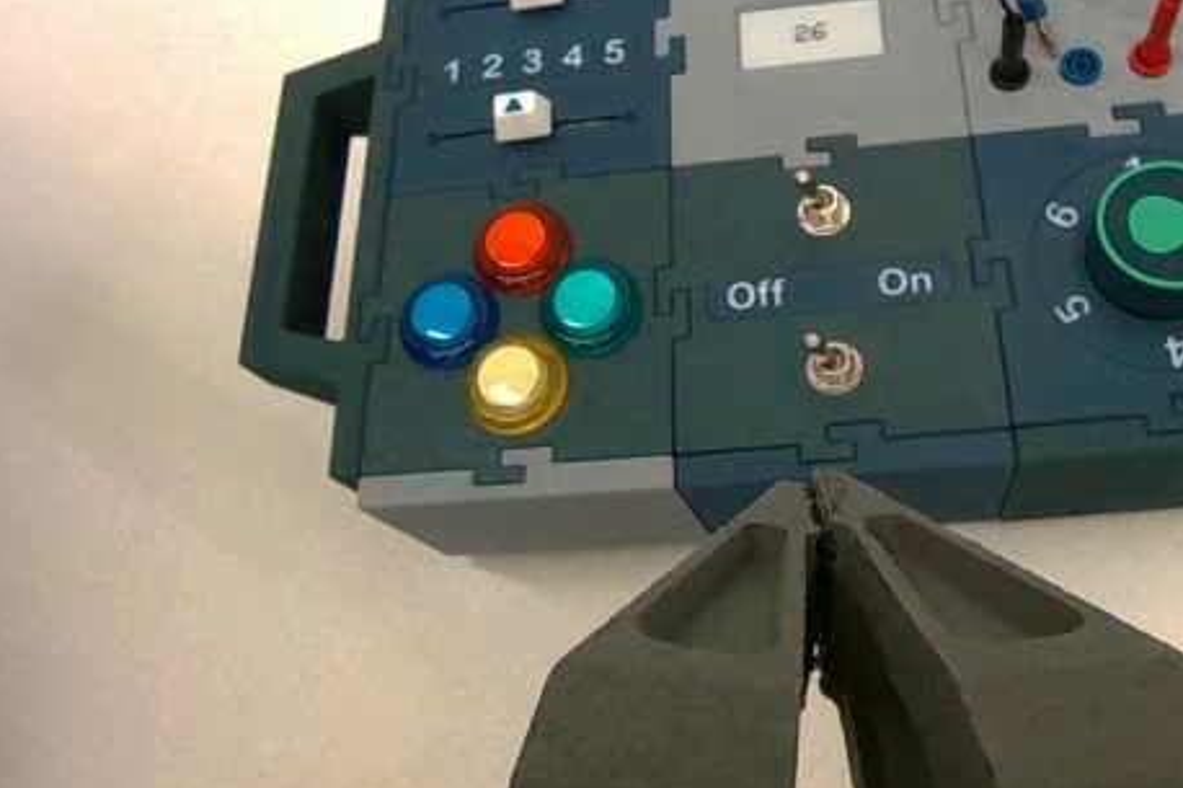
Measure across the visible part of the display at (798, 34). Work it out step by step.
Physical span ≈ 5.0 cm
Opposite edges: (740, 41), (881, 25)
Apparent span = √((881 − 740)² + (41 − 25)²) = 142 px
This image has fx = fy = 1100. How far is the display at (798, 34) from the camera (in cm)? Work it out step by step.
Depth = focal length × physical span / apparent span = 1100 × 5.0 / 142 = 38.7 cm
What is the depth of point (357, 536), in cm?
42.8
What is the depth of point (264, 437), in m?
0.451
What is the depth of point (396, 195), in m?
0.380
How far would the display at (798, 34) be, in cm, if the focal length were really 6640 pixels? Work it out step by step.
Depth = focal length × physical span / apparent span = 6640 × 5.0 / 142 = 233.8 cm
